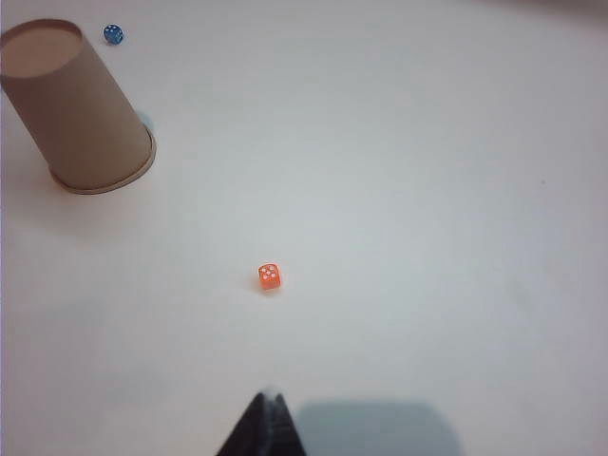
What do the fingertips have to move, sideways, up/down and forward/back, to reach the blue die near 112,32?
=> 0.17 metres to the left, 0.03 metres up and 0.35 metres forward, relative to the hand.
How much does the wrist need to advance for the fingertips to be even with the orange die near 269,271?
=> I'd say 0.15 metres.
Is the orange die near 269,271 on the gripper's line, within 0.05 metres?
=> no
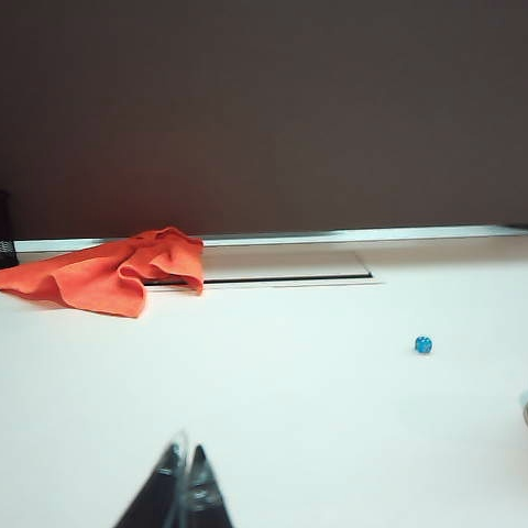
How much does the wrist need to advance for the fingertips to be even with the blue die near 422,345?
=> I'd say 0.31 metres.
